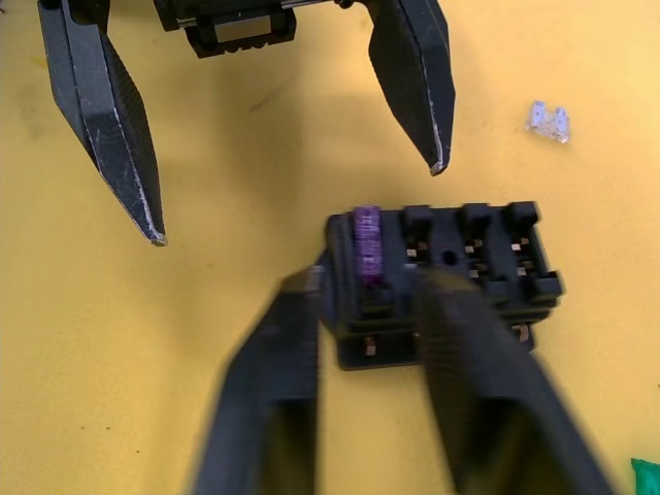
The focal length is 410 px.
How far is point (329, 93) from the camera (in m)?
0.178
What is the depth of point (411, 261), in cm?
13.2
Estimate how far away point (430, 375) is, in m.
0.085
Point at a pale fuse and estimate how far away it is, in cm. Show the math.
Location: (549, 121)
Endpoints: (529, 114), (569, 127)
Apparent size = √((569 - 529)² + (127 - 114)²) = 42 px
True size ≈ 2.0 cm
Depth = focal length · true size / apparent size = 410 · 2.0 / 42 = 19.5 cm
